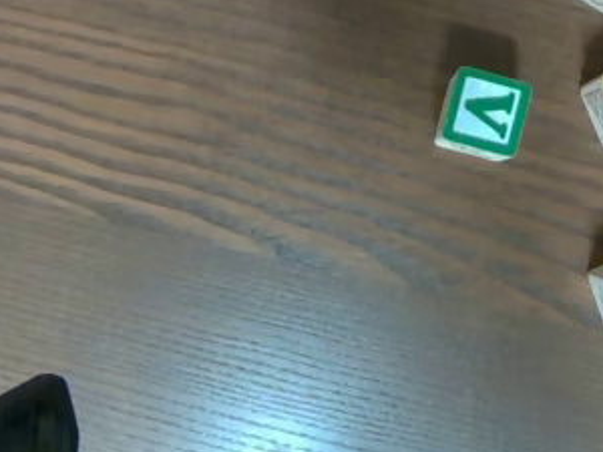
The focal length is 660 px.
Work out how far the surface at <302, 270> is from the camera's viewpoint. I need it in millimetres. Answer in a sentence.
The camera is 290 mm from the surface at <302, 270>.
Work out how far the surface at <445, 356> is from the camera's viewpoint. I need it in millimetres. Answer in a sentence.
The camera is 284 mm from the surface at <445, 356>.
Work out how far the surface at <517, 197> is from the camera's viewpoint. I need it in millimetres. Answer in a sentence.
The camera is 277 mm from the surface at <517, 197>.
